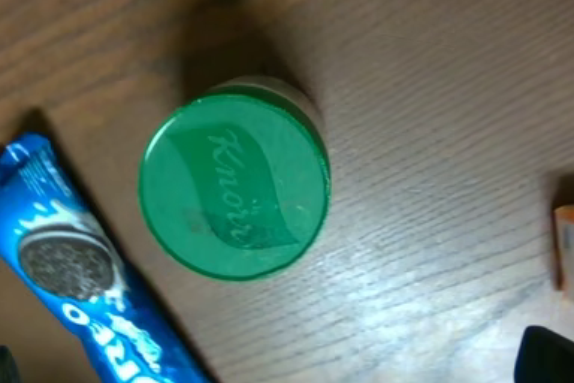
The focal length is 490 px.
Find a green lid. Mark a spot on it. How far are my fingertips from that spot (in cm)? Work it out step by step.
Where the fingertips would meet: at (257, 382), depth ≈ 9.5 cm
Green lid: at (235, 168), depth ≈ 15.9 cm
Ahead = object depth - fingertip depth = 15.9 - 9.5 = 6.4 cm
Right of the fingertips ≈ -0.7 cm
Down from the fingertips ≈ -4.7 cm
Total distance = sqrt(ahead^2 + right^2 + down^2) = sqrt(6.4^2 + (-0.7)^2 + (-4.7)^2) = 8.0 cm
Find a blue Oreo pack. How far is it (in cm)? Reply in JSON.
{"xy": [18, 201], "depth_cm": 23.4}
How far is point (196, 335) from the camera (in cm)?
28.0
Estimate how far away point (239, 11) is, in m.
0.22
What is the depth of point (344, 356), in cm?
27.5
